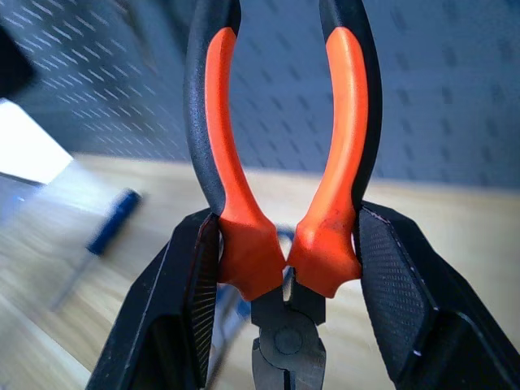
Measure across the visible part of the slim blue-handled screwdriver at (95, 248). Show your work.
True span ≈ 16.3 cm
Endpoints: (52, 310), (135, 192)
Span in the image = √((135 − 52)² + (310 − 192)²) = 144 px
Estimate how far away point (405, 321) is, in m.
0.07
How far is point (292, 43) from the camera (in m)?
0.23
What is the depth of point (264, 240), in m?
0.09
